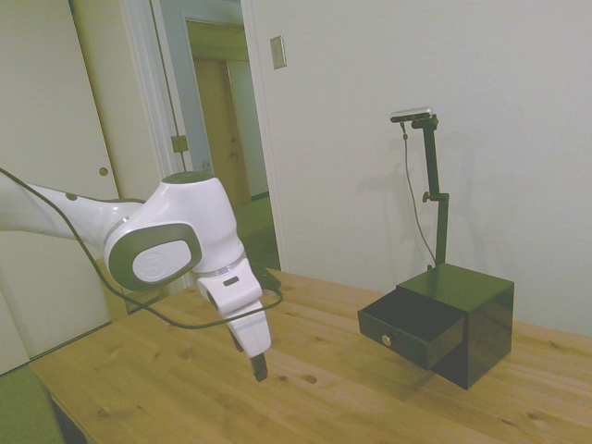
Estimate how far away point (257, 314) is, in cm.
49.9
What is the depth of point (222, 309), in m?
0.480
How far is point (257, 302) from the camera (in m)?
0.505
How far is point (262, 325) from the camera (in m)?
0.502
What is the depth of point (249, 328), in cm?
49.5
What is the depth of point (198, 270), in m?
0.518
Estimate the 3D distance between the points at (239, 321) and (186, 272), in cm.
9.6
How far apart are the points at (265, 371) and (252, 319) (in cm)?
14.4
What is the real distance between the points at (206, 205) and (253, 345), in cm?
20.1
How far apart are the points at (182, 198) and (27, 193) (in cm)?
18.5
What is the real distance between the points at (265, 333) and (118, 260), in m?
0.212
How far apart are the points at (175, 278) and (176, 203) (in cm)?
9.6
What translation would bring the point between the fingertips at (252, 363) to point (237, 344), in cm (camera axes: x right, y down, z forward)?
-3.1, -2.5, 2.3
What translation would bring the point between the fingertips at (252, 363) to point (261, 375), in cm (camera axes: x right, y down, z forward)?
1.9, 0.1, -4.8
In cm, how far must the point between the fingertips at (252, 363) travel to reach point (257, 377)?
5.1
